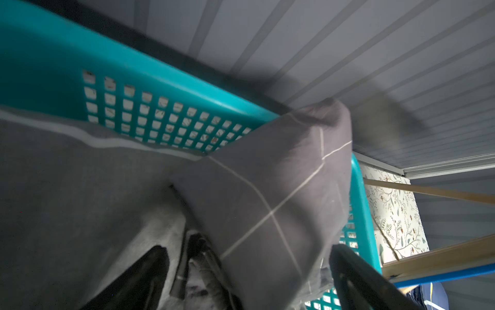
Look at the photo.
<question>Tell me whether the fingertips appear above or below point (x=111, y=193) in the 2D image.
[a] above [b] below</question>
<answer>[b] below</answer>
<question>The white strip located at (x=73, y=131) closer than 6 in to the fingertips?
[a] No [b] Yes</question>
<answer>[b] Yes</answer>
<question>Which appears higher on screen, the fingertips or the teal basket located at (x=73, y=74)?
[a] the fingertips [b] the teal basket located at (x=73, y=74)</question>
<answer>[b] the teal basket located at (x=73, y=74)</answer>
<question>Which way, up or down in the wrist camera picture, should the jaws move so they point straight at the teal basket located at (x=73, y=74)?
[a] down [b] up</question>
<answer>[b] up</answer>
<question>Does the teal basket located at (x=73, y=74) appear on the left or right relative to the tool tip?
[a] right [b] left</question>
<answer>[b] left</answer>
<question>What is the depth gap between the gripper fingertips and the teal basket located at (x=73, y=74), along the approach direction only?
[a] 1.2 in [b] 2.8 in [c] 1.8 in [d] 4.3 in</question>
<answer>[c] 1.8 in</answer>
